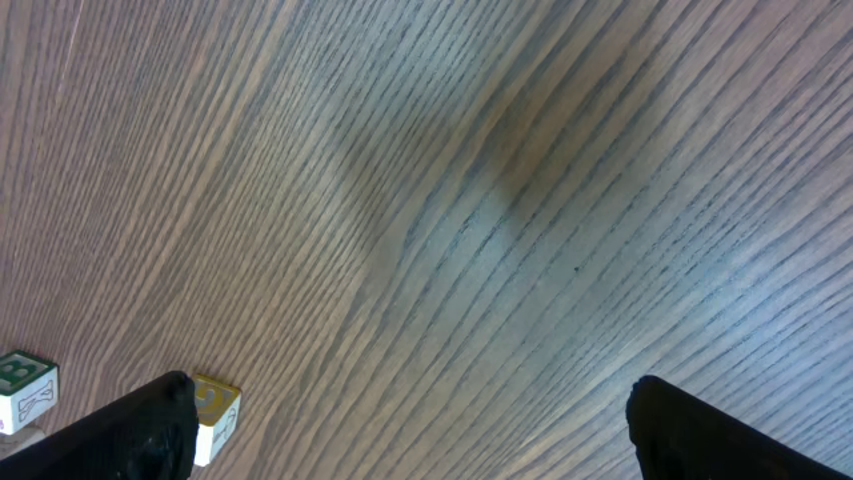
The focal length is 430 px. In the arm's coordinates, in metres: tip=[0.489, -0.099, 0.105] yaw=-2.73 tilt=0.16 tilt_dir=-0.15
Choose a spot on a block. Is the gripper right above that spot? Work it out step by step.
Block: pixel (28, 372)
Going straight down, the gripper lands at: (455, 234)
Gap right in the image ≈ -0.253 m
Gap up in the image ≈ -0.099 m
Image right, in the arm's axes = (cos(yaw), sin(yaw)) = (cos(-2.73), sin(-2.73)) = (-0.916, -0.400)
Image up, in the arm's axes = (-sin(yaw), cos(yaw)) = (0.400, -0.916)
Move = gap right * image right + gap up * image up = -0.253 * (-0.916, -0.400) + (-0.099) * (0.400, -0.916) = (0.192, 0.192) m
New position = tip + move = (0.489, -0.099) + (0.192, 0.192) = (0.681, 0.093) m
Length of the move = sqrt(0.192^2 + 0.192^2) = 0.272 m
Lined up (within 0.02 m)? 0.272 >= 0.02, so no
